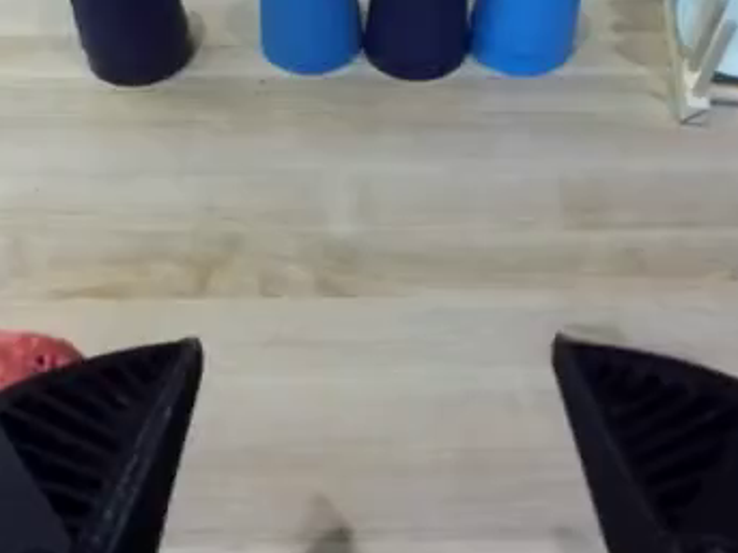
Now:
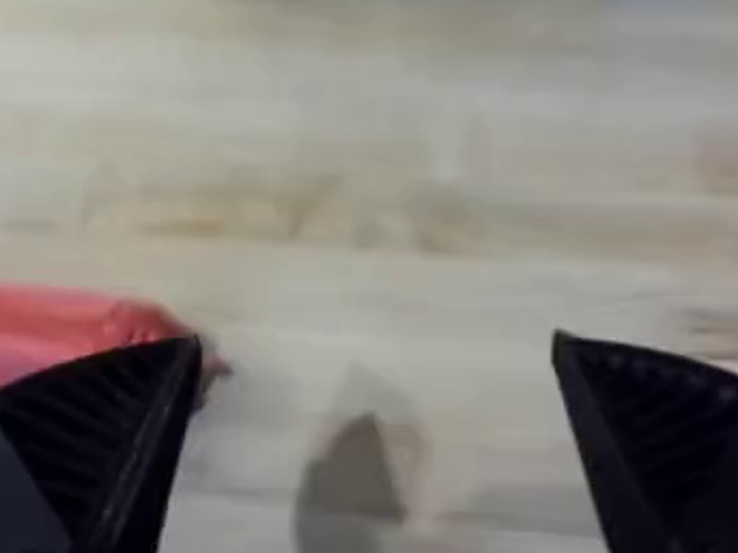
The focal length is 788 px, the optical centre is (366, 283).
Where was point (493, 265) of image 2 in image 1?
[390, 302]
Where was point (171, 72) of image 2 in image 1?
[81, 161]
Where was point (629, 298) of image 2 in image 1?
[515, 319]
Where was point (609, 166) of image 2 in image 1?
[485, 214]
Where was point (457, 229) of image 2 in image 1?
[354, 273]
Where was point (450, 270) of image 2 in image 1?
[351, 308]
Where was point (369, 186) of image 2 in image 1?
[270, 243]
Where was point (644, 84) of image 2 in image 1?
[507, 149]
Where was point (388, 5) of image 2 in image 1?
[280, 100]
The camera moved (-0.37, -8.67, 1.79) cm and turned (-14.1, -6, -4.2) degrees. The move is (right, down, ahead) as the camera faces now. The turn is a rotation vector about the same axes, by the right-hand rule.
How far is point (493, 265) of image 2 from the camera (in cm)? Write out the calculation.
In image 1: (390, 302)
Lens distortion: small
Corrected for the turn = (390, 302) rotated by (14.1, 6, 4.2) degrees = (481, 109)
Disparity in y = 109 - 265 = -156 px
Pixels from centre = 109 - 283 = -174 px
Depth = (focal length · move down - pixels from centre · move ahead) / disparity = (788 · (-8.67) - (-174) · 1.79) / (-156) = (-6831.96 - (-311.46)) / (-156) = -6520.5 / (-156) = 41.8 cm
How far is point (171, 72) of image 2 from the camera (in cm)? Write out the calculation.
In image 1: (81, 161)
Lens distortion: small
Corrected for the turn = (81, 161) rotated by (14.1, 6, 4.2) degrees = (171, -61)
Disparity in y = -61 - 72 = -133 px
Pixels from centre = -61 - 283 = -344 px
Depth = (focal length · move down - pixels from centre · move ahead) / disparity = (788 · (-8.67) - (-344) · 1.79) / (-133) = (-6831.96 - (-615.76)) / (-133) = -6216.2 / (-133) = 46.7 cm
